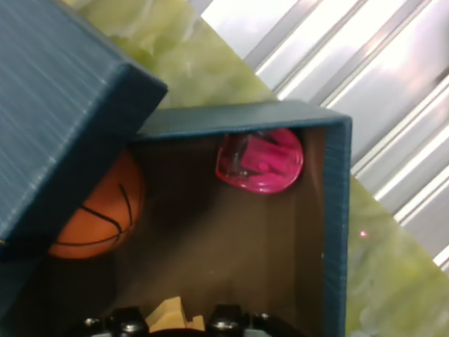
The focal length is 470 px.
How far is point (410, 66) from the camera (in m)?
0.24
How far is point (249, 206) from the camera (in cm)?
25.9
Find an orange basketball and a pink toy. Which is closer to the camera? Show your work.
Orange basketball: pixel (98, 228), depth ~ 19.5 cm
Pink toy: pixel (260, 156), depth ~ 23.5 cm
Depths: 19.5 < 23.5
Answer: orange basketball
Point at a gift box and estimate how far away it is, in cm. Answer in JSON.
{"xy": [3, 102], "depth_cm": 14.8}
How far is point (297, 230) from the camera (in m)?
0.26
